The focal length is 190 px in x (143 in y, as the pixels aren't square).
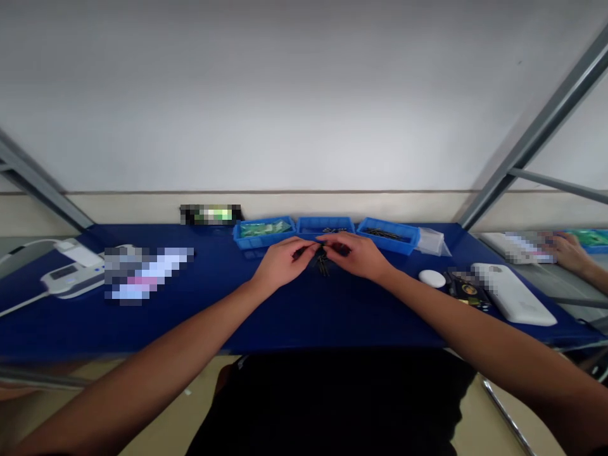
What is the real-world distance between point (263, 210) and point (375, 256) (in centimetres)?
37.2

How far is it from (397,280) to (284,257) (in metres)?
0.20

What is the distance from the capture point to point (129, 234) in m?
0.63

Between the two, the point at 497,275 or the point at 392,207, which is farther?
the point at 392,207

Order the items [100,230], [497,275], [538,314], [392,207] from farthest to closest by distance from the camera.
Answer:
[100,230], [392,207], [497,275], [538,314]

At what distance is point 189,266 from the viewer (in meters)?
0.50

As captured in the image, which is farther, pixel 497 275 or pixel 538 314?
pixel 497 275

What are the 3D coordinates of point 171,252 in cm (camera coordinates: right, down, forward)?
(-29.6, 7.2, 47.0)

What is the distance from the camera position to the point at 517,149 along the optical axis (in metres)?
0.39

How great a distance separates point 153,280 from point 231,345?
26.8 centimetres

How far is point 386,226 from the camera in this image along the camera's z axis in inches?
20.23

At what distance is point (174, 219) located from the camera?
1.851 ft

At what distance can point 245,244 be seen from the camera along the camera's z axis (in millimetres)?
476

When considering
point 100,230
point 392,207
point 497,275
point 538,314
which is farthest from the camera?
point 100,230

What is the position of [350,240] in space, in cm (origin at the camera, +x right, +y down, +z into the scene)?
(8.6, 3.0, 35.0)

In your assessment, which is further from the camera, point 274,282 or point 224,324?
point 274,282

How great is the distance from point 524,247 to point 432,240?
0.906 ft

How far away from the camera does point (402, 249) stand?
459mm

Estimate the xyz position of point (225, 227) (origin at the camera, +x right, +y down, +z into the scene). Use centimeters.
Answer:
(-23.7, -0.2, 61.5)

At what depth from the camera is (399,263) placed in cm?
50.1

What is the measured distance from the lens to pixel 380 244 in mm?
466

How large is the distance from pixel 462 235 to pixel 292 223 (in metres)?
0.53

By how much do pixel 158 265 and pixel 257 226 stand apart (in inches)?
9.06
